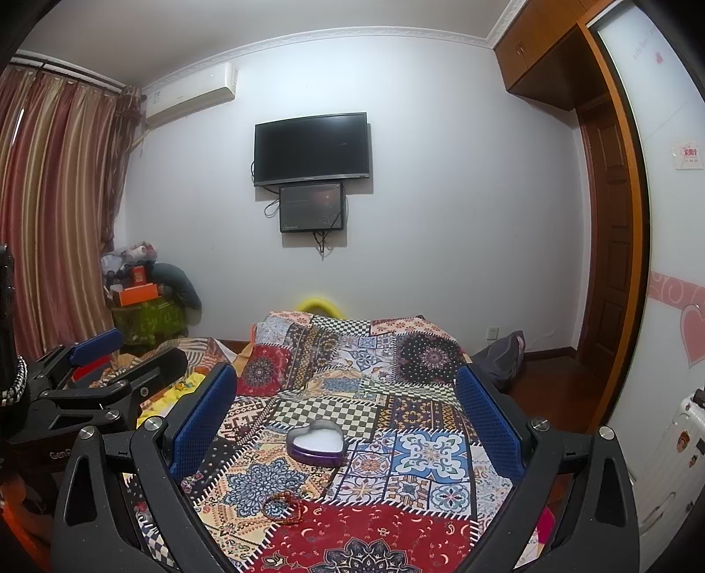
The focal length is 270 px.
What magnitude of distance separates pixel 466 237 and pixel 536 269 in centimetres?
61.3

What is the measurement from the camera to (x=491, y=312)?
1683mm

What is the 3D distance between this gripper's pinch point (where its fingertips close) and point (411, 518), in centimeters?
28.7

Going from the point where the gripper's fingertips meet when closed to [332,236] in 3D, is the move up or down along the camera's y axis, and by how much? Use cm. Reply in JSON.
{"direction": "up", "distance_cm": 37.9}

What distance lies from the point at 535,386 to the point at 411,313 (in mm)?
1029

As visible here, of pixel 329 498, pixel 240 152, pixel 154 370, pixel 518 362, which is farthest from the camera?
pixel 240 152

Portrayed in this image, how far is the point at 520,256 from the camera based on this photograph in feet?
5.167

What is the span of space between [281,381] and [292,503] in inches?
21.24

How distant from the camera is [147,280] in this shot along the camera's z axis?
146.6 cm

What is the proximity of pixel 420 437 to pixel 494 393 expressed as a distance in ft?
1.380

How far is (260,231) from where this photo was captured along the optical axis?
1.718m

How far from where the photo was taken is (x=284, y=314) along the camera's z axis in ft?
3.581

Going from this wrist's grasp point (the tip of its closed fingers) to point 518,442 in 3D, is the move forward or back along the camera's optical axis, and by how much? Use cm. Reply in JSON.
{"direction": "back", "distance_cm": 6.7}

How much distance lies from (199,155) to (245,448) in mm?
1995

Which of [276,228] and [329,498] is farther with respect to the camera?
[276,228]

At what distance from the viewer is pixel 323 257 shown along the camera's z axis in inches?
67.55

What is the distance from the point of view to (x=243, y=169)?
1636 millimetres

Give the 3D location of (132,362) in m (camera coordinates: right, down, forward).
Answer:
(-0.958, 0.323, 0.931)

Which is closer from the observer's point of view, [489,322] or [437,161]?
[437,161]

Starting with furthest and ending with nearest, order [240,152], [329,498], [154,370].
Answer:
[240,152], [329,498], [154,370]

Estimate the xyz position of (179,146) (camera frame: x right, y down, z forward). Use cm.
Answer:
(-129.5, -114.3, 163.3)

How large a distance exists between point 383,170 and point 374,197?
187 millimetres

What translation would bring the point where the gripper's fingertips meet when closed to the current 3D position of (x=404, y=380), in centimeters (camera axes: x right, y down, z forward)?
(18.6, 23.7, 66.5)

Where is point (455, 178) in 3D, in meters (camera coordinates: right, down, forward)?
(0.710, -0.720, 1.521)

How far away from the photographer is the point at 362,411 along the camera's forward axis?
1.723ft

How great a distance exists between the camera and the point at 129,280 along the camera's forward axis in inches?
54.93

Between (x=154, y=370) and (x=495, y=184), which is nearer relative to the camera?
(x=154, y=370)
